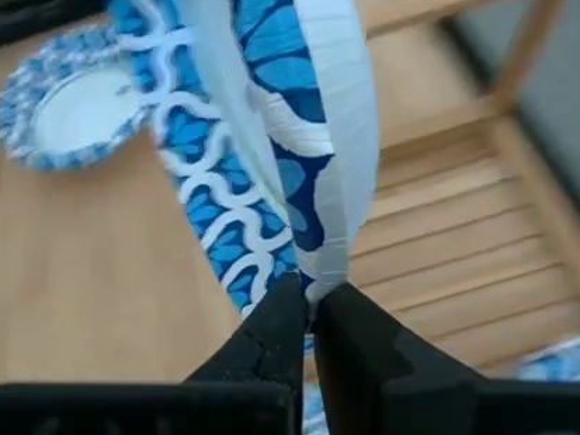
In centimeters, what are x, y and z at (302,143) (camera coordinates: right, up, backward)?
(0.2, 1.3, -8.1)

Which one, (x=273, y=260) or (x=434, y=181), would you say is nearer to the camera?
(x=273, y=260)

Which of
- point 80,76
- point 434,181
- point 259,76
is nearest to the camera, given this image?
point 259,76

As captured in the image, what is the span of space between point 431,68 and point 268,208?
0.38 metres

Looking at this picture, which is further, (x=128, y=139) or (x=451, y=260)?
(x=128, y=139)

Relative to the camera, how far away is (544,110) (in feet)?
1.55

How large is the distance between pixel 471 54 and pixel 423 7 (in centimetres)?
23.3

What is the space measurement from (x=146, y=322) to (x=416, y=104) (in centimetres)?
32.5

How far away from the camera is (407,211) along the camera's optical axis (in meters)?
0.40

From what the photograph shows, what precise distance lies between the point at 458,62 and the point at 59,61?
435 mm

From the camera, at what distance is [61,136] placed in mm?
470

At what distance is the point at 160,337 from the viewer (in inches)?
14.76

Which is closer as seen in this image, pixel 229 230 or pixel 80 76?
pixel 229 230

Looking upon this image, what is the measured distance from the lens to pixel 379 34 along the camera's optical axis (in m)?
0.27

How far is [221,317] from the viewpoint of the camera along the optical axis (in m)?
0.38

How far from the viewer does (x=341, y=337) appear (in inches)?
2.91

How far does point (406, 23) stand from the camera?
0.27m

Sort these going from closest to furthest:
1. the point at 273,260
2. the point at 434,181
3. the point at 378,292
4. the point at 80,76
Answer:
the point at 273,260
the point at 378,292
the point at 434,181
the point at 80,76

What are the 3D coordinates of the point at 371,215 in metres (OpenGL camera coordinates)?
(0.070, 0.002, -0.401)

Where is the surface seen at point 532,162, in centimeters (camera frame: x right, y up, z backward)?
(20.5, 4.7, -39.8)

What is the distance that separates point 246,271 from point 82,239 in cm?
32.7

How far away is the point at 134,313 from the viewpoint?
38.6cm

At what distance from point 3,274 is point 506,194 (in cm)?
46.1
